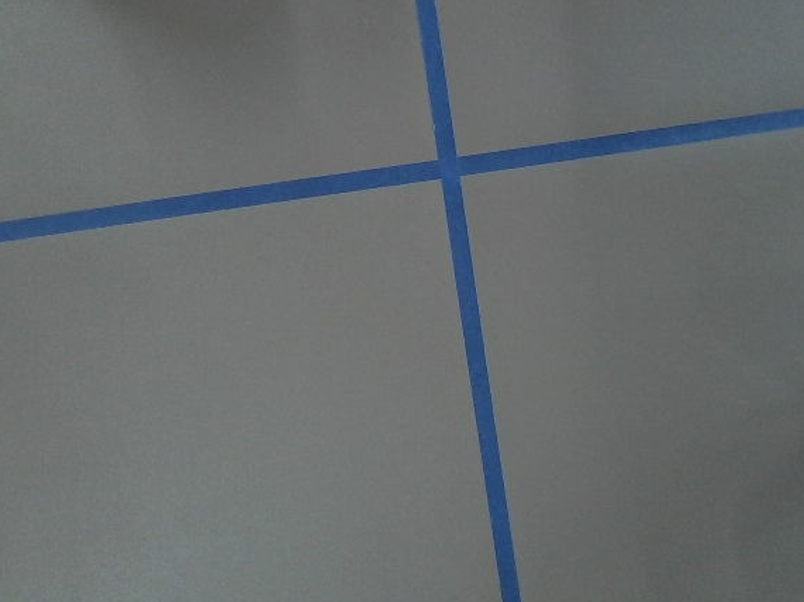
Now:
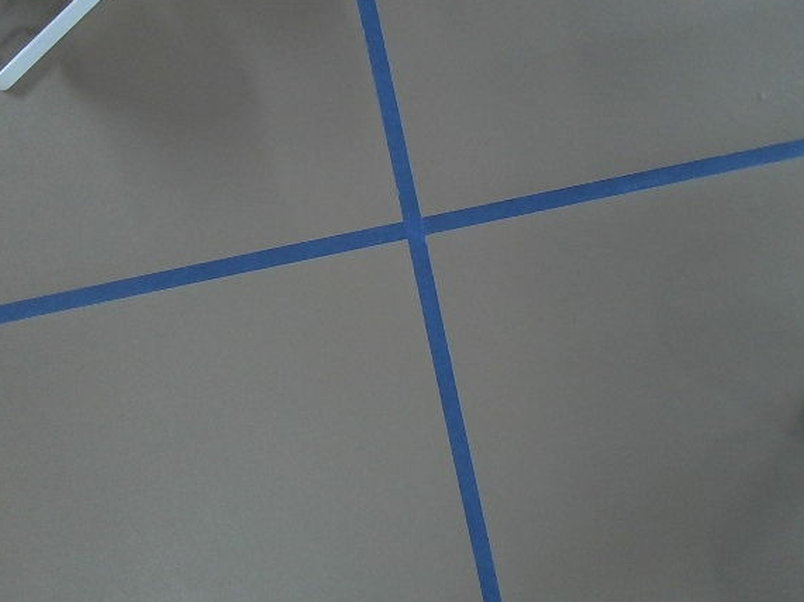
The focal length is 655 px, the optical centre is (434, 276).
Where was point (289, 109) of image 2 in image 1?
[321, 28]
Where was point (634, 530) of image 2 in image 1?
[657, 500]
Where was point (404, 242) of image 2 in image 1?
[438, 182]
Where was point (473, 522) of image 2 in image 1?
[492, 482]
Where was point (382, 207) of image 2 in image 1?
[416, 142]
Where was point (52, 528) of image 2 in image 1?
[42, 466]
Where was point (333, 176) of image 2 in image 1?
[365, 105]
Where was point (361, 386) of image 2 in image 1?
[382, 333]
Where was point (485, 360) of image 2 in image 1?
[515, 314]
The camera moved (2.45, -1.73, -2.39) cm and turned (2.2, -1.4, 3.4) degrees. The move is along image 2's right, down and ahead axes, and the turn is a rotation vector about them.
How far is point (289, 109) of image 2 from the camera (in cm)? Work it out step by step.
In image 1: (321, 28)
Lens distortion: small
With the camera's turn undone = (321, 28) rotated by (-2.2, 1.4, -3.4) degrees = (325, 64)
Disparity in y = 64 - 109 = -45 px
Pixels from centre = 64 - 276 = -212 px
Depth = (focal length · move down - pixels from centre · move ahead) / disparity = (655 · (-1.73) - (-212) · (-2.39)) / (-45) = (-1133.15 - 506.68) / (-45) = -1639.83 / (-45) = 36.4 cm
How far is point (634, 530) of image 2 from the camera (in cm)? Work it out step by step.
In image 1: (657, 500)
Lens distortion: small
With the camera's turn undone = (657, 500) rotated by (-2.2, 1.4, -3.4) degrees = (692, 516)
Disparity in x = 692 - 634 = 58 px
Pixels from centre = 692 - 434 = 258 px
Depth = (focal length · move right - pixels from centre · move ahead) / disparity = (655 · 2.45 - 258 · (-2.39)) / 58 = (1604.75 - (-616.62)) / 58 = 2221.37 / 58 = 38.3 cm
